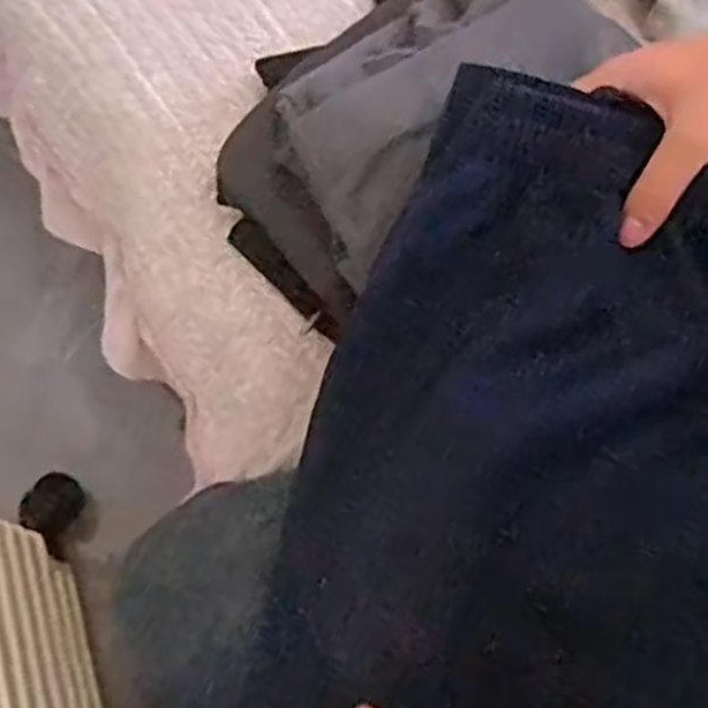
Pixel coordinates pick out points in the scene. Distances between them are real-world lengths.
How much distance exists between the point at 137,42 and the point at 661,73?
0.403 meters

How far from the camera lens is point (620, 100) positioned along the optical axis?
394 millimetres

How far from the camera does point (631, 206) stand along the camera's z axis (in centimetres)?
39.3

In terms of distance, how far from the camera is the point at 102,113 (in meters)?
0.640

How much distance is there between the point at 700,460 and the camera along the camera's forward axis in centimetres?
40.6

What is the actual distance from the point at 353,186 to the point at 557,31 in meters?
0.163

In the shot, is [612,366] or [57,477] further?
[57,477]

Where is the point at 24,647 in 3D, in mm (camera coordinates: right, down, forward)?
(-265, 233, 741)

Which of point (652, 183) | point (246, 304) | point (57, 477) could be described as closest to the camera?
point (652, 183)

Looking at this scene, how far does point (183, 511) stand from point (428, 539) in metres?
0.157

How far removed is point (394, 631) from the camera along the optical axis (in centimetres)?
40.3

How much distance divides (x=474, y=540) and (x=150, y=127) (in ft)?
1.248

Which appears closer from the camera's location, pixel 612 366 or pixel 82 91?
pixel 612 366

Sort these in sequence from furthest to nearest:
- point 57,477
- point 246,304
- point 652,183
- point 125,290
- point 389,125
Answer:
1. point 57,477
2. point 125,290
3. point 246,304
4. point 389,125
5. point 652,183

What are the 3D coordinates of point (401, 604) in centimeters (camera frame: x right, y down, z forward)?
(2.1, 10.9, 40.8)

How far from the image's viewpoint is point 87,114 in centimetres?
65.2

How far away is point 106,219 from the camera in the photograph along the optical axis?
694 mm

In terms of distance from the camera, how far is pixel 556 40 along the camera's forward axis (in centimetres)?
51.8

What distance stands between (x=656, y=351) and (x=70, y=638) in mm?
638

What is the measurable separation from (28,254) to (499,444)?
0.799m

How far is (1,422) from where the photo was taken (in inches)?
38.98

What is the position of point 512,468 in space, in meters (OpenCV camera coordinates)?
(0.074, 0.052, 0.423)
